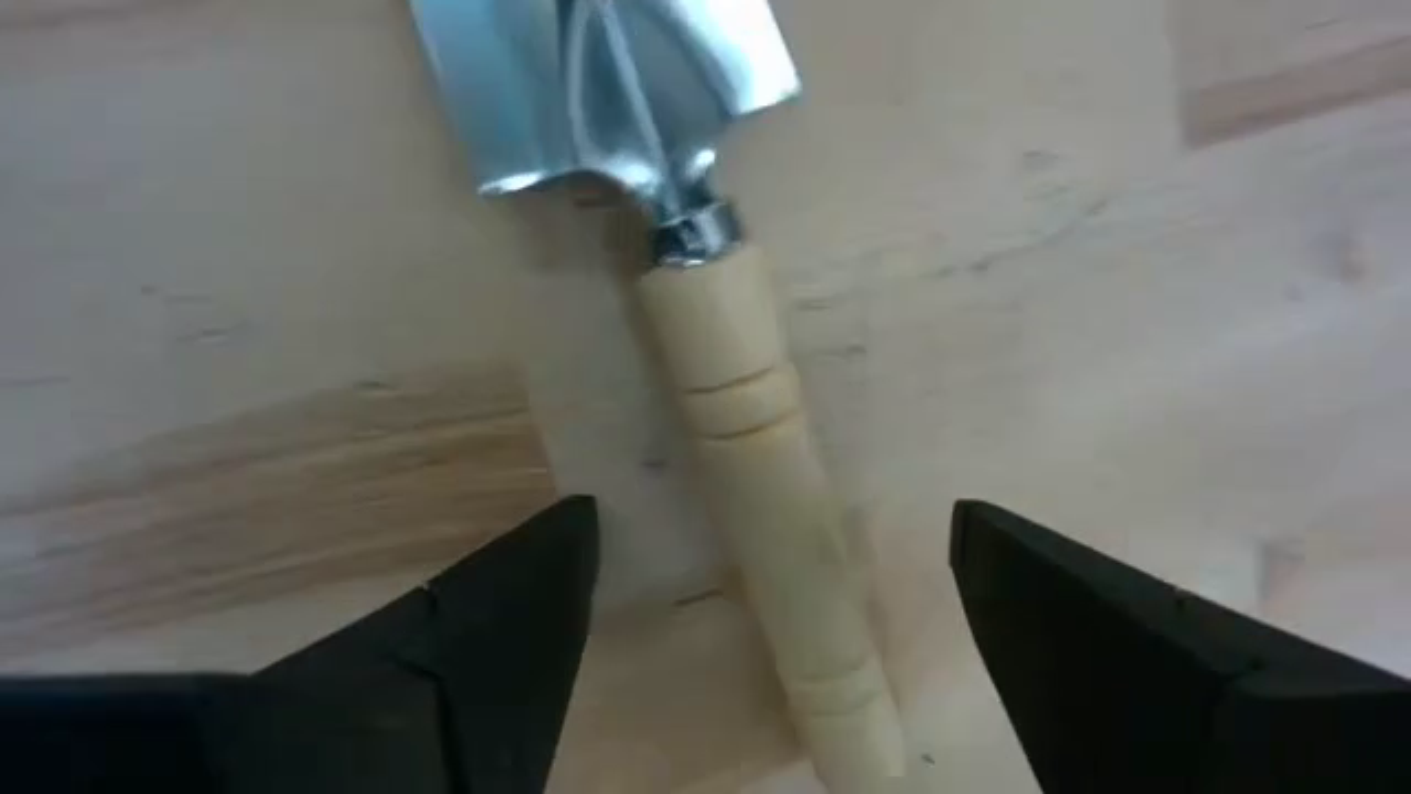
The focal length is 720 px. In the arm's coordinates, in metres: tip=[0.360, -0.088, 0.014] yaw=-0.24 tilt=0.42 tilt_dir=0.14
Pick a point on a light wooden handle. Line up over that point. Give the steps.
Light wooden handle: pixel (759, 508)
Going straight down, the gripper lands at: (763, 518)
Error right in the picture ≈ 0.000 m
Error up in the picture ≈ 0.002 m
Picture right, in the arm's axes = (cos(yaw), sin(yaw)) = (cos(-0.24), sin(-0.24)) = (0.971, -0.238)
Picture up, in the arm's axes = (-sin(yaw), cos(yaw)) = (0.238, 0.971)
Move = error right × picture right + error up × picture up = 0.000 × (0.971, -0.238) + 0.002 × (0.238, 0.971) = (0.000, 0.002) m
Target = tip + move = (0.360, -0.088) + (0.000, 0.002) = (0.360, -0.086) m
Length of the move = √(0.000² + 0.002²) = 0.002 m
Lined up to begin with (within 0.02 m)? 0.002 < 0.02, so yes
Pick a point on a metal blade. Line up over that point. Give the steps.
Metal blade: pixel (607, 89)
Going straight down, the gripper lands at: (763, 518)
Error right in the picture ≈ -0.022 m
Error up in the picture ≈ 0.065 m
Picture right, in the arm's axes = (cos(yaw), sin(yaw)) = (cos(-0.24), sin(-0.24)) = (0.971, -0.238)
Picture up, in the arm's axes = (-sin(yaw), cos(yaw)) = (0.238, 0.971)
Move = error right × picture right + error up × picture up = -0.022 × (0.971, -0.238) + 0.065 × (0.238, 0.971) = (-0.006, 0.068) m
Target = tip + move = (0.360, -0.088) + (-0.006, 0.068) = (0.354, -0.020) m
Length of the move = √((-0.006)² + 0.068²) = 0.068 m
Lined up to begin with (within 0.02 m)? 0.068 ≥ 0.02, so no
